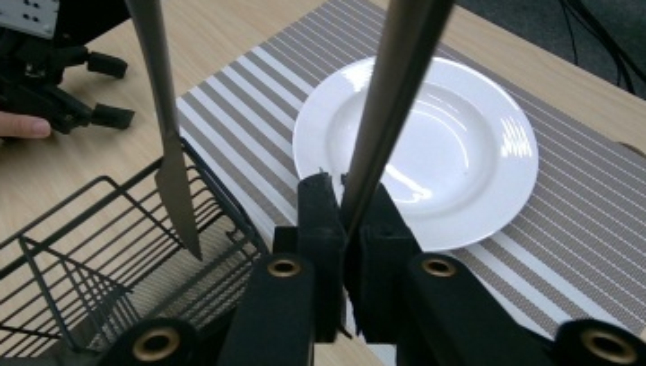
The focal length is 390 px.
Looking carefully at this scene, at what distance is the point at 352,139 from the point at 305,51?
14.3 cm

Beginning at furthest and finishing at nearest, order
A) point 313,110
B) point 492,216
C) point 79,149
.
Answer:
point 79,149, point 313,110, point 492,216

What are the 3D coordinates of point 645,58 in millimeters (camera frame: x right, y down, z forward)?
(1004, -390, 1261)

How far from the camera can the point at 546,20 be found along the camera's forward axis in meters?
1.365

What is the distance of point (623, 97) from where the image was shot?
0.408 meters

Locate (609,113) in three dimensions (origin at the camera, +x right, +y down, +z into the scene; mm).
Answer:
(283, -69, 399)

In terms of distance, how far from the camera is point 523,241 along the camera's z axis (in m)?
0.337

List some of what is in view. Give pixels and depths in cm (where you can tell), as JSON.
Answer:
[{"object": "fork handle", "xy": [399, 79]}, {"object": "plate", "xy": [462, 153], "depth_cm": 37.2}, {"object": "knife", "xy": [160, 99]}, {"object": "wire rack", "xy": [65, 268]}]

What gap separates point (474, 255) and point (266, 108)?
0.823ft

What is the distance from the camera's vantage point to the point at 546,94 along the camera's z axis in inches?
16.29

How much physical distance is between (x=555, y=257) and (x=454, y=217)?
91mm

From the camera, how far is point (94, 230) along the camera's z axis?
358mm

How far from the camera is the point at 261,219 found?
35.7 centimetres

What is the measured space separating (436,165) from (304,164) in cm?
12.4

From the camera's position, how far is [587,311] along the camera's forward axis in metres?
0.308

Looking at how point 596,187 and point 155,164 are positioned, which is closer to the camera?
point 155,164

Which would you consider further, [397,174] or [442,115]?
[442,115]

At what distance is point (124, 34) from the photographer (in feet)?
1.623
